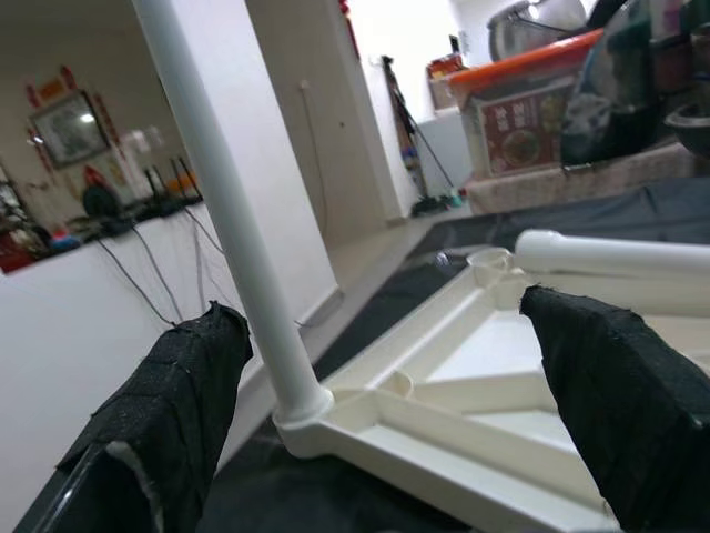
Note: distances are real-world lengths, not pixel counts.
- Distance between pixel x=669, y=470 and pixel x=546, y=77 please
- The direct distance between pixel x=669, y=470 and pixel x=546, y=77 works out to 44.8 inches.
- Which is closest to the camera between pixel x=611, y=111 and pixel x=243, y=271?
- Comparing pixel x=611, y=111 and pixel x=243, y=271, the smaller distance from the camera belongs to pixel x=243, y=271.
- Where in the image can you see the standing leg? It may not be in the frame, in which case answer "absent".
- x=222, y=210
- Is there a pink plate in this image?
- Nope
